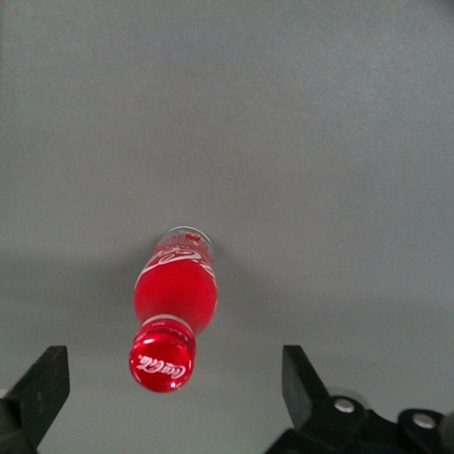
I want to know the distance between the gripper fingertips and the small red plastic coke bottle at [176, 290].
5.2 cm
